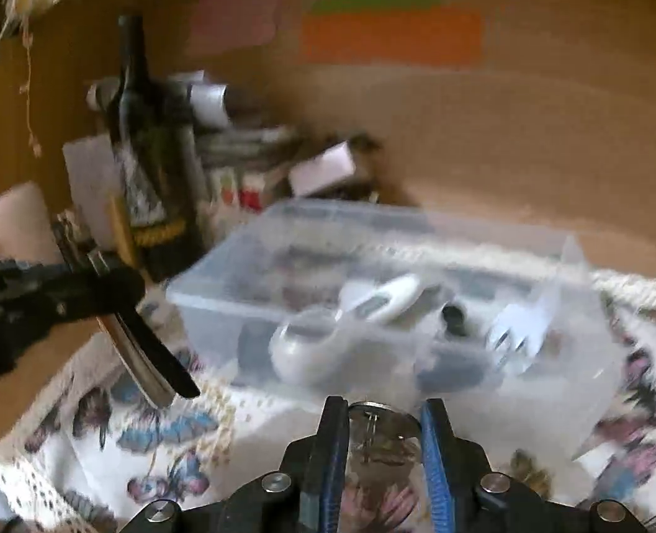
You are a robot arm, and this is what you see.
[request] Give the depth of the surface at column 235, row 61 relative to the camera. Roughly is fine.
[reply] 18 inches
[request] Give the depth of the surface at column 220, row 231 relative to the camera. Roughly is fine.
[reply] 17 inches
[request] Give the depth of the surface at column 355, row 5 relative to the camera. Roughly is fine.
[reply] 14 inches
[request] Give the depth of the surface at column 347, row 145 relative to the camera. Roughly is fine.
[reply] 15 inches
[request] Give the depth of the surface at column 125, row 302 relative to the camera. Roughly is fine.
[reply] 6 inches
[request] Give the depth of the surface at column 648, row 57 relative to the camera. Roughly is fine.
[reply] 10 inches
